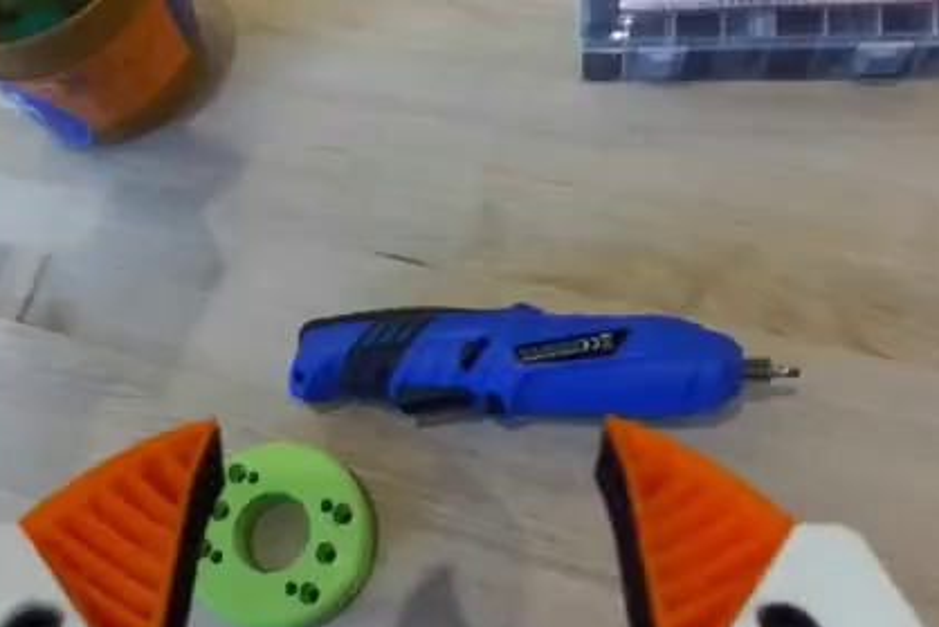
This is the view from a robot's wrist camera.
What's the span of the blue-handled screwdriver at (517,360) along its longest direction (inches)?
8.7

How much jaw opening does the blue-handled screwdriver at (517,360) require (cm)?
4.6

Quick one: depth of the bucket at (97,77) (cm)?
45.6

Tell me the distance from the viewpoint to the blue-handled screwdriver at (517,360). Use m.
0.365

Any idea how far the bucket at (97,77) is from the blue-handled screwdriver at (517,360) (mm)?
286

